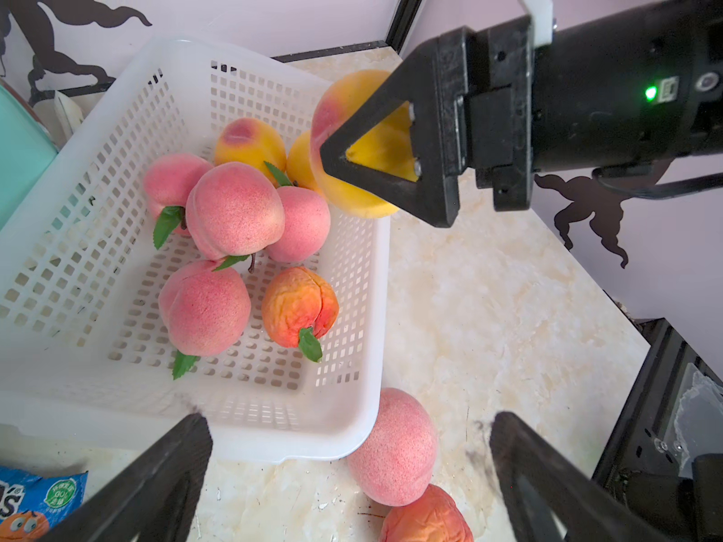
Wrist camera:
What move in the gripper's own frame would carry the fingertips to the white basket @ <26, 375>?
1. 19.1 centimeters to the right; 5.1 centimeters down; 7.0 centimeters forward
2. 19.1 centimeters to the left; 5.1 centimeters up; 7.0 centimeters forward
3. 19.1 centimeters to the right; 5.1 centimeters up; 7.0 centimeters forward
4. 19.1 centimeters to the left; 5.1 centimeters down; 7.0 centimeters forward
4
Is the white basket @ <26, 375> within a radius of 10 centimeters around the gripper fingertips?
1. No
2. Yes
1
